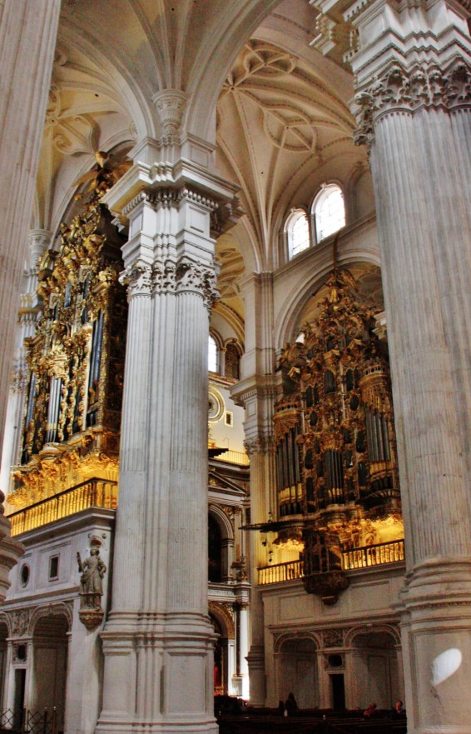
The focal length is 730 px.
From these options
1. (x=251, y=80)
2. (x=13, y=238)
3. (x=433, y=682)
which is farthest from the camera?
(x=251, y=80)

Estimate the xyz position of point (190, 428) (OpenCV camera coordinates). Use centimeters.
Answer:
(-83, 114, 1349)

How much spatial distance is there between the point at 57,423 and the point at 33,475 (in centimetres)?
165

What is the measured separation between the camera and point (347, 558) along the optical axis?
16.9 m

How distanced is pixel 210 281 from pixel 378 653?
9.26 metres

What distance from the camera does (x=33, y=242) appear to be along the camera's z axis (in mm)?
22140

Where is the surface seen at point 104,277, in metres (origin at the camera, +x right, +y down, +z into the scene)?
(-3.13, -2.15, 17.47)

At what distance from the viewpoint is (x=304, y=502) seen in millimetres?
18292

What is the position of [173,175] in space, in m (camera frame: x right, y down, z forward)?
(-1.28, -3.96, 15.20)

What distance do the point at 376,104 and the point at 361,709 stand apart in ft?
38.7

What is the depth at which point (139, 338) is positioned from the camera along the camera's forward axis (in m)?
14.3

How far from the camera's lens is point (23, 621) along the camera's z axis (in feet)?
49.5

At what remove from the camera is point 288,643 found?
1813cm

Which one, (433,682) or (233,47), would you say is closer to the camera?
(433,682)

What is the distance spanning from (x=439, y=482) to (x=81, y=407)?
1070cm

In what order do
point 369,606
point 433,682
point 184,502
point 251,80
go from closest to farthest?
point 433,682 → point 184,502 → point 369,606 → point 251,80

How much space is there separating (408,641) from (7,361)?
5.01 m

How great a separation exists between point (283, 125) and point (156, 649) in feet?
50.9

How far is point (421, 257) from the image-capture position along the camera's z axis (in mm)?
8690

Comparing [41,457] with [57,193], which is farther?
[57,193]

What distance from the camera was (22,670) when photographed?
14974 millimetres

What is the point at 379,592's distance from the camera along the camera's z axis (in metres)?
15.7

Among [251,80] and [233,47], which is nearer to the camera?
[233,47]
